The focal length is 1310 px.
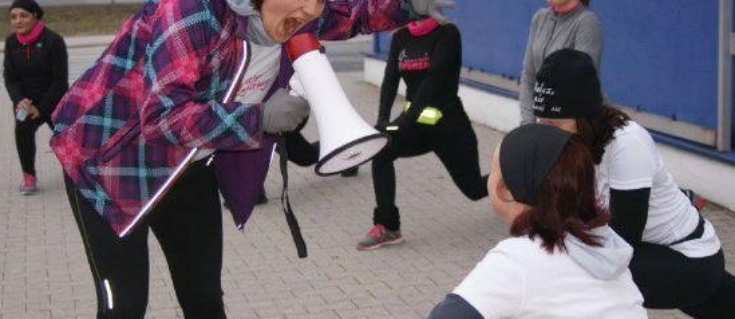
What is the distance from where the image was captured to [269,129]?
11.8 ft

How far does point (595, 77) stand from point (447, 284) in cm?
287

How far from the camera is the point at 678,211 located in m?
4.44

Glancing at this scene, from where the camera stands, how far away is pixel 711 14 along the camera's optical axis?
8.62 m

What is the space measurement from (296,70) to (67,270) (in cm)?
426

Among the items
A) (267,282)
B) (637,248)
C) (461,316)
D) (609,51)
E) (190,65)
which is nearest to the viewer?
(461,316)

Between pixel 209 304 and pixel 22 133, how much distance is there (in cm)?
632

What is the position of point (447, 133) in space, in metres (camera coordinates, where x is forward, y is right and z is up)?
(7.70, 0.47, 0.15)

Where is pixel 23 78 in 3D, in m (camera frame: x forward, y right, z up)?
(10.22, -2.71, 0.64)

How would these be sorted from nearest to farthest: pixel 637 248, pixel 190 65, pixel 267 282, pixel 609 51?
pixel 190 65 < pixel 637 248 < pixel 267 282 < pixel 609 51

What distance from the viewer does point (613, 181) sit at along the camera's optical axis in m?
4.26

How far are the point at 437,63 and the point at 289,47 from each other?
381cm

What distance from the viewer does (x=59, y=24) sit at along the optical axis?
33068 millimetres

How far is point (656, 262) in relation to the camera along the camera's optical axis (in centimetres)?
435

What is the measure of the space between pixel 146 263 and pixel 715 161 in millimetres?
5205

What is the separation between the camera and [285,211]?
4.47m

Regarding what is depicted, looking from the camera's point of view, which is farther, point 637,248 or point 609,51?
point 609,51

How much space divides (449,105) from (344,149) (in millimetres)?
4187

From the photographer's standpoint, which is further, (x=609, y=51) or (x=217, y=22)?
(x=609, y=51)

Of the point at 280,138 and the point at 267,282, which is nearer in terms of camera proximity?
the point at 280,138

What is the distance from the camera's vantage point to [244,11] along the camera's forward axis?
3782mm

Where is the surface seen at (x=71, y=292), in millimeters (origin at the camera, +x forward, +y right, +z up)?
(7050, -1601, -721)

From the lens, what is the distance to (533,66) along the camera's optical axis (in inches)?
285
